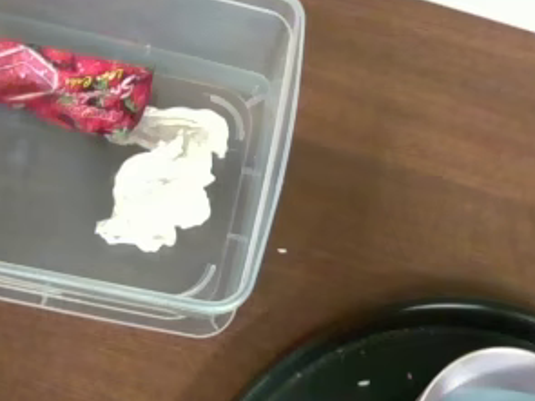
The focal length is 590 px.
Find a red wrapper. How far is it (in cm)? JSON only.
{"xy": [89, 93], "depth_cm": 38.0}
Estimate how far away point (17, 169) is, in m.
0.385
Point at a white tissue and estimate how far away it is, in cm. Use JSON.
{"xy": [182, 133], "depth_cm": 37.2}
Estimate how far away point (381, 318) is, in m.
0.374
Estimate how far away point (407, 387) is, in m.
0.373
